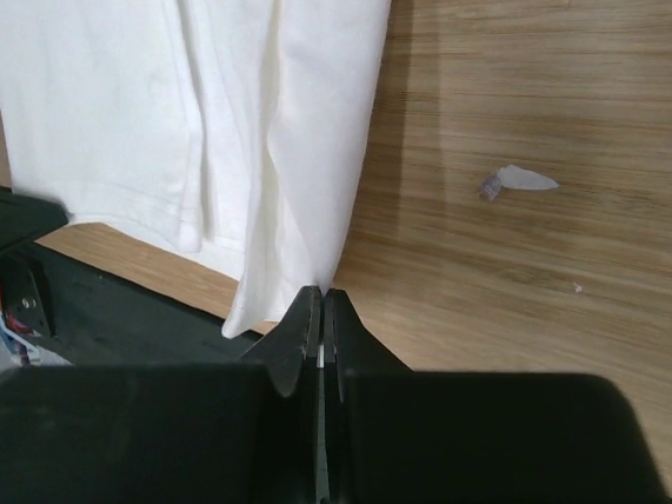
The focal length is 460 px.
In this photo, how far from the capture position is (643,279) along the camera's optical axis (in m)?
0.125

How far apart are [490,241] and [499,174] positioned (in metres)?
0.022

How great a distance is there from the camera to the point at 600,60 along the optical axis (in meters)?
0.113

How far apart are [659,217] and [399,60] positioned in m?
0.084

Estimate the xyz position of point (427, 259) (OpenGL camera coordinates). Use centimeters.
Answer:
(3.2, -0.3, -16.1)

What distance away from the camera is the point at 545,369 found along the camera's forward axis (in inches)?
5.92

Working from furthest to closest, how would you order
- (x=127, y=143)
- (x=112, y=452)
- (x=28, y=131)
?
(x=28, y=131) → (x=127, y=143) → (x=112, y=452)

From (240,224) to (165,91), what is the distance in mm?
67

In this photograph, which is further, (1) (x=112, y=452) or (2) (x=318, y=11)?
(2) (x=318, y=11)

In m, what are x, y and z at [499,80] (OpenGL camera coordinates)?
(0.046, 0.048, -0.128)

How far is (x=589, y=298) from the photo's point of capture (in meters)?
0.135

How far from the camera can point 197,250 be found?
0.729ft

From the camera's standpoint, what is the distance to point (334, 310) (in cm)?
11.9

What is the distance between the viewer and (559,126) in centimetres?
12.3

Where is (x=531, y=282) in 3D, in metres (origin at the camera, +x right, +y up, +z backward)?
(0.060, -0.009, -0.143)

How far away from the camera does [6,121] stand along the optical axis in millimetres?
280

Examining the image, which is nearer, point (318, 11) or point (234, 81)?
point (318, 11)

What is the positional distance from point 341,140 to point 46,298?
12.61 inches

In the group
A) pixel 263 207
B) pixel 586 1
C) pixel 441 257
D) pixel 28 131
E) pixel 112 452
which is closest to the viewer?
pixel 112 452

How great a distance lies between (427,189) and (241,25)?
0.090 meters

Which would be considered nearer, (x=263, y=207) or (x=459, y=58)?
(x=459, y=58)

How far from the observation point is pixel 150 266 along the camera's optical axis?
0.879 feet

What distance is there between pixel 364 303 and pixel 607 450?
0.153m
